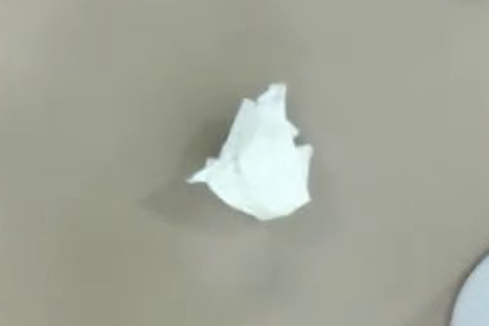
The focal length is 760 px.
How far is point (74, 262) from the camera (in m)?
0.362
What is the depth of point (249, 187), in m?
0.328
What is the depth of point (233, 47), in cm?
34.1
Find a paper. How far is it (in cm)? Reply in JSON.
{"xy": [258, 174], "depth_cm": 32.7}
